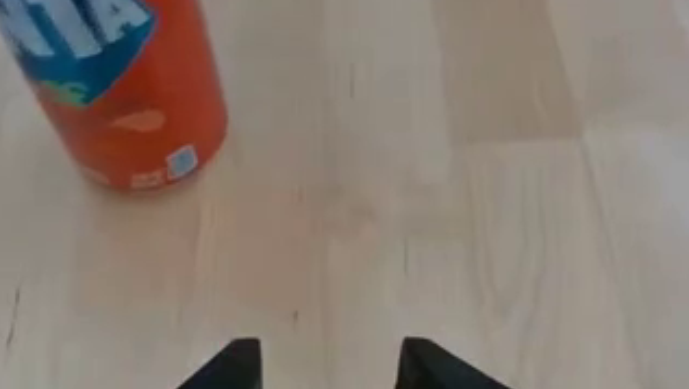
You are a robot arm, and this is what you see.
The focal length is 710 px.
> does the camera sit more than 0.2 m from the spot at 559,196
Yes.
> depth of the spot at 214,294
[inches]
9.4
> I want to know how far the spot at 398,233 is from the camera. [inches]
9.9
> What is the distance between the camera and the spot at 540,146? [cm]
27.1
